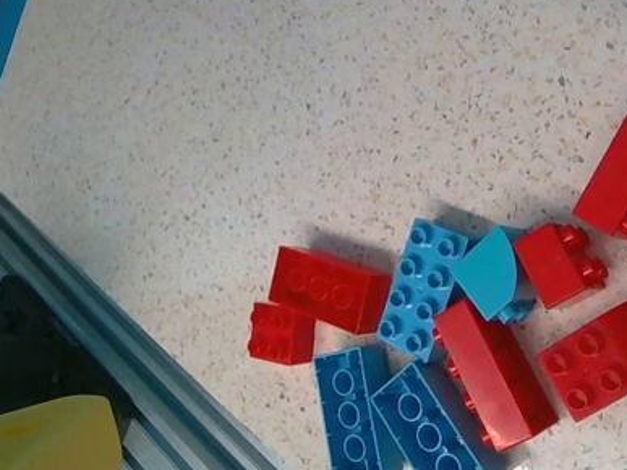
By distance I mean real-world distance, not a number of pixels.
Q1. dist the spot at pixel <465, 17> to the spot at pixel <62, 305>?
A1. 0.39 m

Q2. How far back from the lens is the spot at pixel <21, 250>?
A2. 0.58 m

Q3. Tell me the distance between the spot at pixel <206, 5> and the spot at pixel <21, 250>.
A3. 0.28 m

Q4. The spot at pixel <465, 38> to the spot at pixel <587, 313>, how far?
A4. 0.15 m

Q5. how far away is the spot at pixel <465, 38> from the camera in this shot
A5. 0.32 m

